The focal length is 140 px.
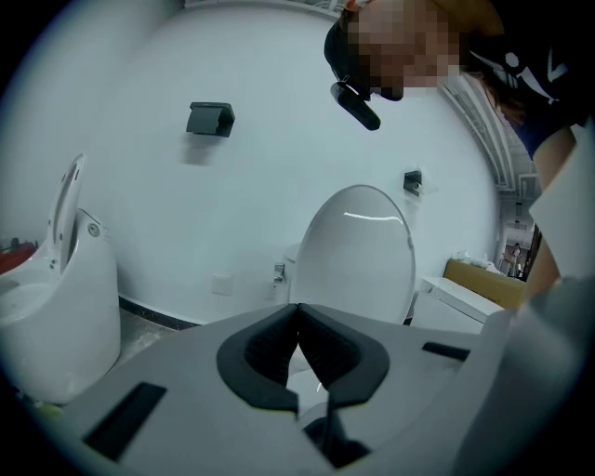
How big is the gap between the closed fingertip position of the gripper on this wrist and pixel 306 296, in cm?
20.2

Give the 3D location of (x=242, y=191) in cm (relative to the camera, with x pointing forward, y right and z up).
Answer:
(56.5, -23.8, 19.2)

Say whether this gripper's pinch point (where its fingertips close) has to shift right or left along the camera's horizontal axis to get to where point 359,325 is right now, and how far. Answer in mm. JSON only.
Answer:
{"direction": "right", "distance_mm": 28}

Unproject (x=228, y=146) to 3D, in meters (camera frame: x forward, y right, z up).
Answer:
(0.526, -0.309, 0.402)

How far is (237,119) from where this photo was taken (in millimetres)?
513

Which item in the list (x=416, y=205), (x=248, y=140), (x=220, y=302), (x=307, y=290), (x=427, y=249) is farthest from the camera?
(x=427, y=249)

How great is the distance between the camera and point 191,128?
15.68 inches

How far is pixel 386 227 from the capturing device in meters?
0.349

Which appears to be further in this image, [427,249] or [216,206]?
[427,249]

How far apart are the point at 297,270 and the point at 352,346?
0.241 meters

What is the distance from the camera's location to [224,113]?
16.96 inches

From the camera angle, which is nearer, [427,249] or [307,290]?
[307,290]

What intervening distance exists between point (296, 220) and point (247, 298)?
0.437m

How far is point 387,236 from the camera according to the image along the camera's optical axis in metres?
0.347

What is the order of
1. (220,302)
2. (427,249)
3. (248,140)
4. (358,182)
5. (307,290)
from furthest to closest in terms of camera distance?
(427,249)
(358,182)
(220,302)
(248,140)
(307,290)

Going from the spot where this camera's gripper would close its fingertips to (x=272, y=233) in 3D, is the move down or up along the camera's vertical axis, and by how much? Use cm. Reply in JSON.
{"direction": "up", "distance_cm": 6.6}

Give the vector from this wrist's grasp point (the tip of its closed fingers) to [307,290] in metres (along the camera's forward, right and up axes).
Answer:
(0.188, 0.013, -0.065)

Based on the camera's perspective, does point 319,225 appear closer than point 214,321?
Yes

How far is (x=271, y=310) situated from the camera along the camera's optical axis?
0.317ft

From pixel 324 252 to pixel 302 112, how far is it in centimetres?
70.4

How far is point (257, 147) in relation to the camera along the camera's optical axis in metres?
0.551

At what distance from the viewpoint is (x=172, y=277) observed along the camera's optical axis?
1.788ft

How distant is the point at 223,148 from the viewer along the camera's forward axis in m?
0.523

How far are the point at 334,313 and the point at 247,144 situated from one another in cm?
69.3

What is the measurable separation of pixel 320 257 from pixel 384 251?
0.187 metres

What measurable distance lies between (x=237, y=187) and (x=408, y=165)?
103.7 cm

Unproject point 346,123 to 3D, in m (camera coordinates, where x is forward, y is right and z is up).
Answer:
(0.612, 0.260, 0.610)
